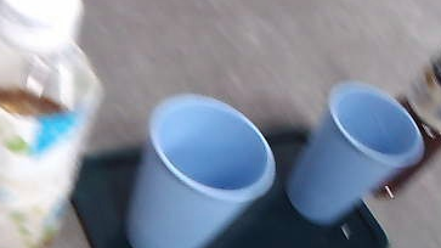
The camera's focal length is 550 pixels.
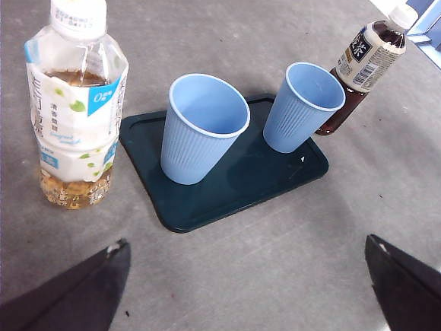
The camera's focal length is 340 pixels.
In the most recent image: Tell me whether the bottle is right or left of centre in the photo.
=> Left
